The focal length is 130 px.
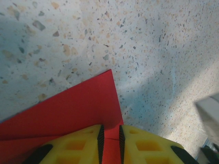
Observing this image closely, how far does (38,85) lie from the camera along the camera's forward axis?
2.43 inches

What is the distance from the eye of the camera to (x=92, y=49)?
0.08 meters

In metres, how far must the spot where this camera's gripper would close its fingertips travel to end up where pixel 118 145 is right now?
0.02

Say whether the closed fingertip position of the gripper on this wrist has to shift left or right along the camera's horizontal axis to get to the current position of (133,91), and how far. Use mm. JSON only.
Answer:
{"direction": "right", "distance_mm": 18}

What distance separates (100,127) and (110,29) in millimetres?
61

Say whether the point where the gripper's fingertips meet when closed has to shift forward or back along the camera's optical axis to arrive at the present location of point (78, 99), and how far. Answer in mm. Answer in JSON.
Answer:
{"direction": "back", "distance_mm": 17}

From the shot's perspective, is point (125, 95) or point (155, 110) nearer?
point (125, 95)

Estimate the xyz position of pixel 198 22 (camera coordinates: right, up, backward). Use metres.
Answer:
(0.110, 0.075, -0.164)

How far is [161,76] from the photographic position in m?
0.14

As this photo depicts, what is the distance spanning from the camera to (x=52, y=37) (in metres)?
0.06

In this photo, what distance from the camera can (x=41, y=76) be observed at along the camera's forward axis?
2.43 inches

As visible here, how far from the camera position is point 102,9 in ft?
0.25

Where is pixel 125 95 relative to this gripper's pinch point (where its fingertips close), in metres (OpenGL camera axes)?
(0.011, 0.023, -0.011)

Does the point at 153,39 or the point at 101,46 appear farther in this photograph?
the point at 153,39

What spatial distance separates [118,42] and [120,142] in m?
0.07

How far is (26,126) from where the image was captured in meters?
0.06

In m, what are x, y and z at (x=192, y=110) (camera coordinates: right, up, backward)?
(0.144, -0.051, -0.230)

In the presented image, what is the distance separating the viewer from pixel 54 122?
0.07 meters

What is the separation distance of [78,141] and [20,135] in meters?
0.03

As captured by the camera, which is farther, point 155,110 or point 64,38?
point 155,110

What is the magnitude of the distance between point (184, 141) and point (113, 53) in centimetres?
23.9

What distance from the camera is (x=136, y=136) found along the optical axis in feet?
0.23

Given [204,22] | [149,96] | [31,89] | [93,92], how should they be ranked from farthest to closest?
[204,22], [149,96], [93,92], [31,89]

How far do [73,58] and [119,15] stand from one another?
0.04m

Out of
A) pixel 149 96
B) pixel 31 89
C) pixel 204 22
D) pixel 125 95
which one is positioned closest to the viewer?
pixel 31 89

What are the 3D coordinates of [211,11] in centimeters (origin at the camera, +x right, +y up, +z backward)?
(14.3, 9.9, -18.5)

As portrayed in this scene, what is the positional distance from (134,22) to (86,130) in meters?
0.08
